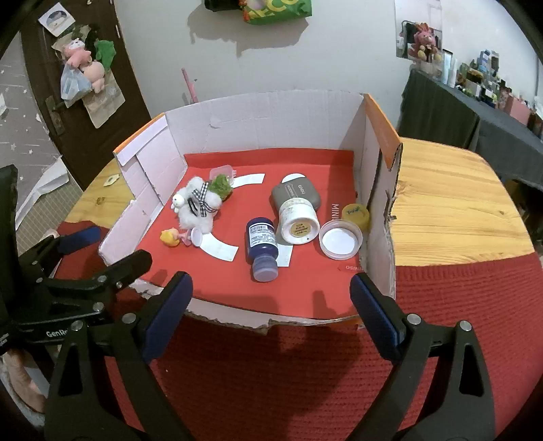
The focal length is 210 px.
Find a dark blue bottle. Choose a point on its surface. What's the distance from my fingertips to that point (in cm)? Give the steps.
Where the fingertips would meet: at (271, 274), depth ~ 12.9 cm
Dark blue bottle: at (261, 246), depth ~ 17.8 cm
Ahead = object depth - fingertip depth = 17.8 - 12.9 = 4.9 cm
Right of the fingertips ~ -0.8 cm
Down from the fingertips ~ -1.1 cm
Straight-line distance = sqrt(ahead**2 + right**2 + down**2) = sqrt(4.9**2 + (-0.8)**2 + (-1.1)**2) = 5.1 cm
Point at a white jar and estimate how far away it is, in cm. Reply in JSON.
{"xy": [299, 221], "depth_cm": 18.2}
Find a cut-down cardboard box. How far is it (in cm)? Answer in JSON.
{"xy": [272, 112], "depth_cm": 23.9}
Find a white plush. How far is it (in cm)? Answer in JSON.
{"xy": [200, 207], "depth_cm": 21.8}
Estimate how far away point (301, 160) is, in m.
0.28
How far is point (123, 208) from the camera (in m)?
0.31
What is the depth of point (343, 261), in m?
0.18
